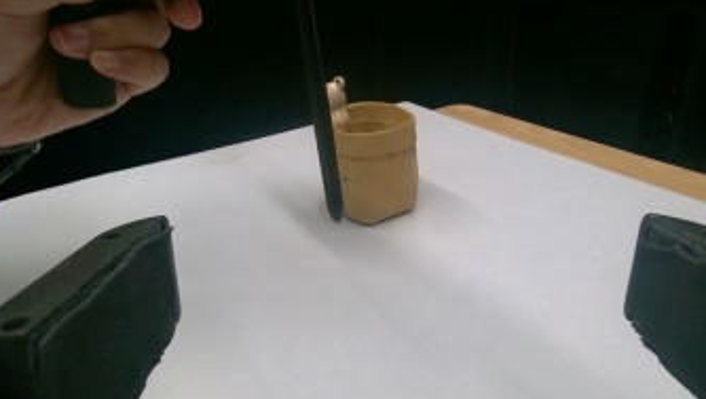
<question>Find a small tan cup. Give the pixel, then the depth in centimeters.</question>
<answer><377, 159>, 34 centimeters</answer>
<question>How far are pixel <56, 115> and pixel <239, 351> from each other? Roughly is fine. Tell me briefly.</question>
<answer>Approximately 16 centimeters.</answer>
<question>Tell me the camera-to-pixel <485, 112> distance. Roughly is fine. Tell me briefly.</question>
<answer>Roughly 66 centimeters.</answer>
